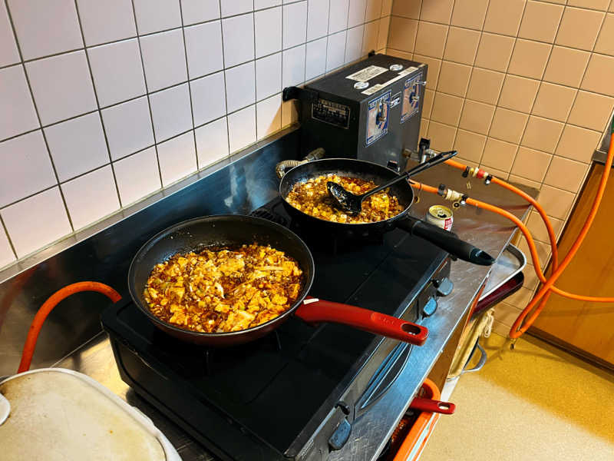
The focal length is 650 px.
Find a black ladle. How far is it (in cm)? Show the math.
Pixel: (357, 200)
Edges: (334, 203), (457, 152)
Size in the image = sqrt((457 - 334)**2 + (203 - 152)**2) = 133 px
Real size ~ 23.6 cm
Distance from the camera = focal length * real size / size in the image = 650 * 23.6 / 133 = 115.3 cm
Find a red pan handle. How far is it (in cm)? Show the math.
Pixel: (362, 320)
Edges: (299, 306), (427, 336)
Size in the image = sqrt((427 - 299)**2 + (336 - 306)**2) = 131 px
Real size ~ 17.3 cm
Distance from the camera = focal length * real size / size in the image = 650 * 17.3 / 131 = 85.8 cm
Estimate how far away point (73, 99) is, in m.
0.93
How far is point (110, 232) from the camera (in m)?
1.03
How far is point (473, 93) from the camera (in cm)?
154.4
